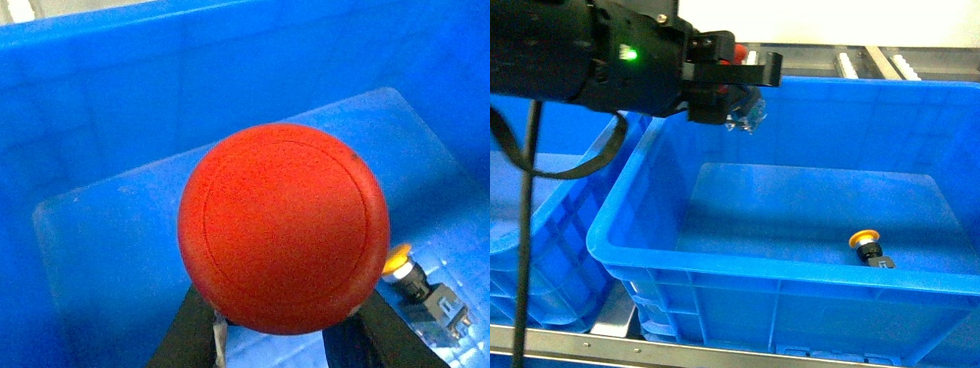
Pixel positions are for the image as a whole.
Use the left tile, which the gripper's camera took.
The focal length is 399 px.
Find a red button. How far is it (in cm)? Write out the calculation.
Location: (284, 226)
Endpoints: (178, 229), (389, 229)
Size in pixels = 389 - 178 = 211 px
Physical size ≈ 3.6 cm
Distance = focal length × physical size / size in pixels = 399 × 3.6 / 211 = 6.8 cm
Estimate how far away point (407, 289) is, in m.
0.31
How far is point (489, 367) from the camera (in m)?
0.32
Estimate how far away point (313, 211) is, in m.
0.07
